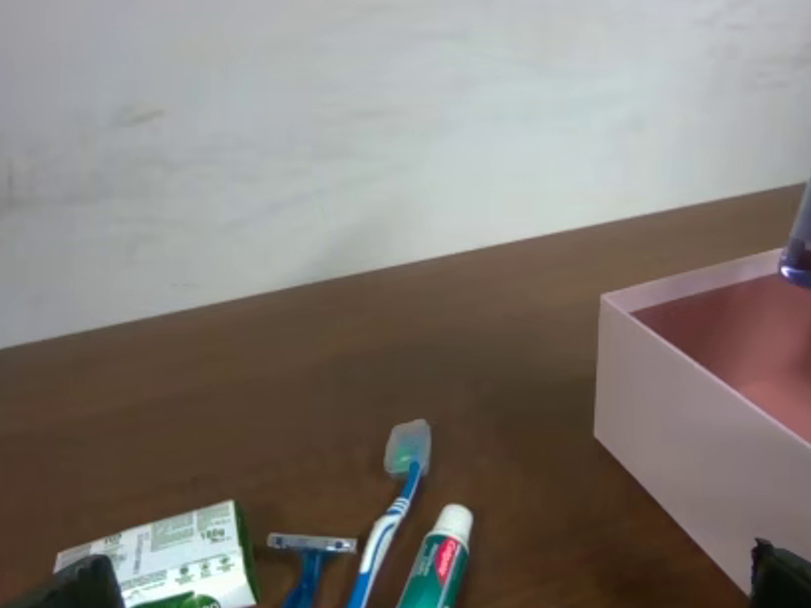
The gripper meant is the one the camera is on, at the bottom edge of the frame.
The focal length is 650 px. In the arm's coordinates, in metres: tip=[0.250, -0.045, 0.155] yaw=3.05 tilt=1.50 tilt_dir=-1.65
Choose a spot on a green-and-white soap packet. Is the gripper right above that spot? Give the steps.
Green-and-white soap packet: at (181, 557)
Where the gripper would land: below the image
Gap right in the image ~ -0.131 m
Gap up in the image ~ 0.142 m
Image right, in the arm's axes = (cos(yaw), sin(yaw)) = (cos(3.05), sin(3.05)) = (-0.996, 0.091)
Image up, in the arm's axes = (-sin(yaw), cos(yaw)) = (-0.091, -0.996)
Move = gap right * image right + gap up * image up = -0.131 * (-0.996, 0.091) + 0.142 * (-0.091, -0.996) = (0.118, -0.153) m
Goal = tip + move = (0.250, -0.045) + (0.118, -0.153) = (0.368, -0.198) m
Distance to move = sqrt(0.118**2 + (-0.153)**2) = 0.193 m
Lined up (within 0.02 m)? 0.193 >= 0.02, so no
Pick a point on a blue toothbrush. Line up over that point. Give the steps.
Blue toothbrush: at (410, 436)
Where the gripper would land: below the image
Gap right in the image ~ -0.032 m
Gap up in the image ~ 0.239 m
Image right, in the arm's axes = (cos(yaw), sin(yaw)) = (cos(3.05), sin(3.05)) = (-0.996, 0.091)
Image up, in the arm's axes = (-sin(yaw), cos(yaw)) = (-0.091, -0.996)
Move = gap right * image right + gap up * image up = -0.032 * (-0.996, 0.091) + 0.239 * (-0.091, -0.996) = (0.010, -0.241) m
Goal = tip + move = (0.250, -0.045) + (0.010, -0.241) = (0.260, -0.286) m
Distance to move = sqrt(0.010**2 + (-0.241)**2) = 0.241 m
Already lined up (within 0.02 m)? 0.241 >= 0.02, so no
